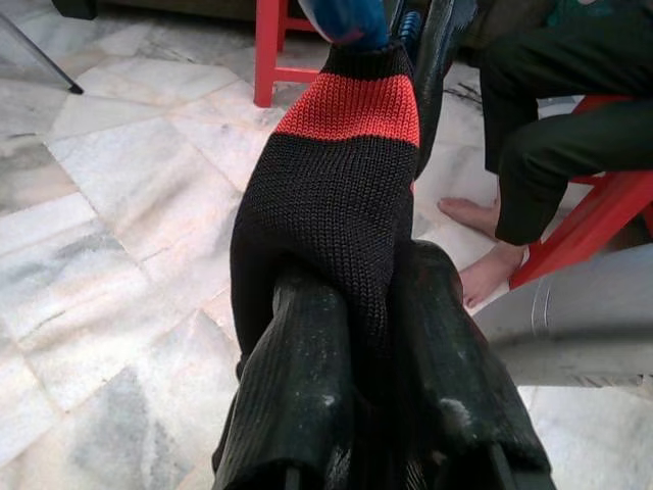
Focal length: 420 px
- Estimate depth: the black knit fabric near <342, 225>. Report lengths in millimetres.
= 76
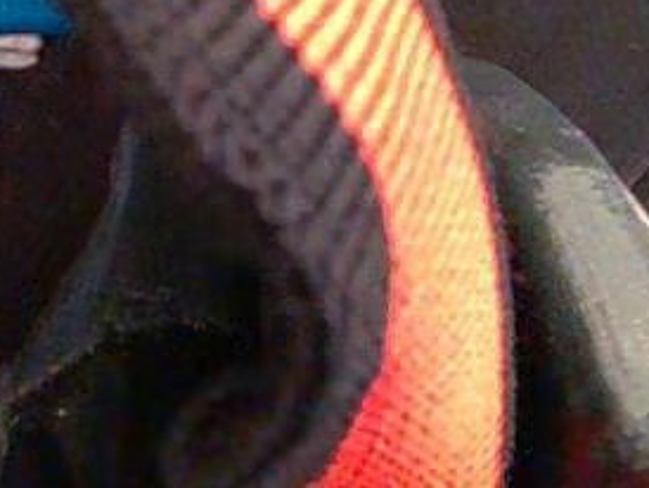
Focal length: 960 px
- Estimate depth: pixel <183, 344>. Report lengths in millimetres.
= 58
